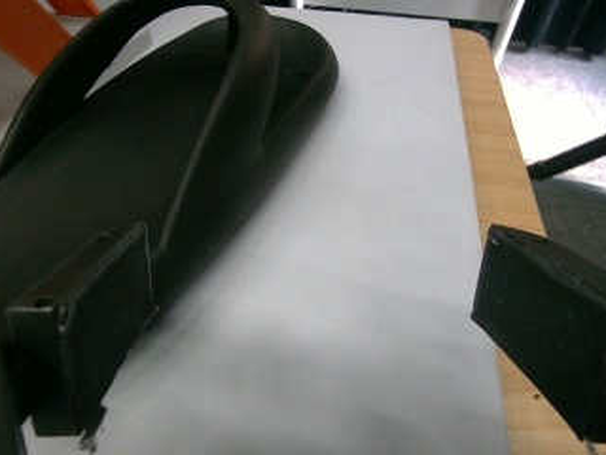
Query: Which of these is closer to the viewer: point <294, 241> or point <6, 294>?
Result: The nearer one is point <6, 294>.
Query: How much further away from here is point <523, 57> than point <82, 152>?
Result: Close to 67.4 in.
Query: Say which is more distant from the camera: point <540, 152> or point <72, 198>.
Result: Point <540, 152> is the farther one.
Query: Checking: how far is point <555, 36> from my camera right now?
Result: 73.4 in or so.
Query: Next, the distance between point <540, 152> and point <555, 36>.
Result: About 33.8 in.
